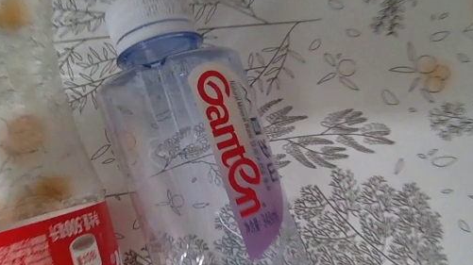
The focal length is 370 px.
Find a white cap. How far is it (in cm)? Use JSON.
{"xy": [148, 12], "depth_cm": 12.5}
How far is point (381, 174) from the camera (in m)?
0.17
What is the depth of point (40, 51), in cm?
16.6
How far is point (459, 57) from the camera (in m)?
0.17
